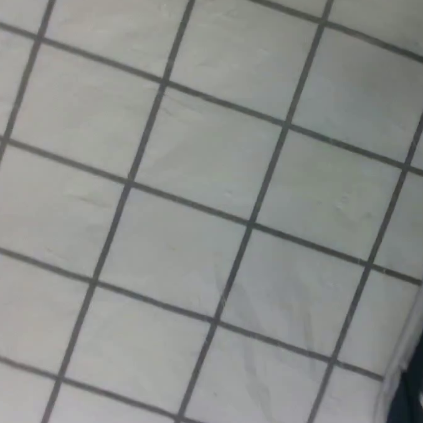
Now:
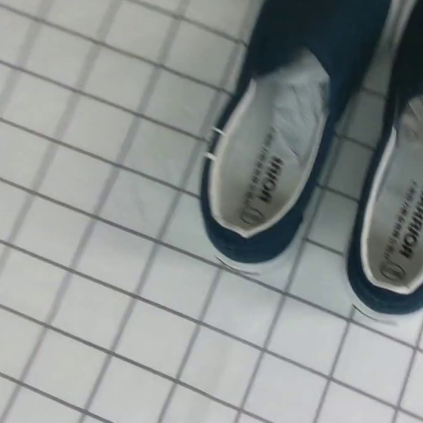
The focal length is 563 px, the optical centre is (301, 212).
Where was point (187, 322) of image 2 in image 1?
out of view
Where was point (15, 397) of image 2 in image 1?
out of view
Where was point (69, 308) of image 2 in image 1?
out of view
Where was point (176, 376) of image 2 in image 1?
out of view
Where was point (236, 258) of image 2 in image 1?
out of view
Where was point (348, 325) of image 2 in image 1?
out of view
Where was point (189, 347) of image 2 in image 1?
out of view
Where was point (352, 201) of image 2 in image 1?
out of view
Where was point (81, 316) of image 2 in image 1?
out of view
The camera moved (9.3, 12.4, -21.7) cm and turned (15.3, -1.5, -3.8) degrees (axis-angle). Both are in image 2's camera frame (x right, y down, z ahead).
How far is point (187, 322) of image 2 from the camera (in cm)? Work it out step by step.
Same point in image 1: out of view, so can't triangulate
Depth ≈ 39.2 cm
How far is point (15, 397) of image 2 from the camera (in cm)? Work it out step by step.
Same point in image 1: out of view, so can't triangulate
Depth ≈ 38.3 cm
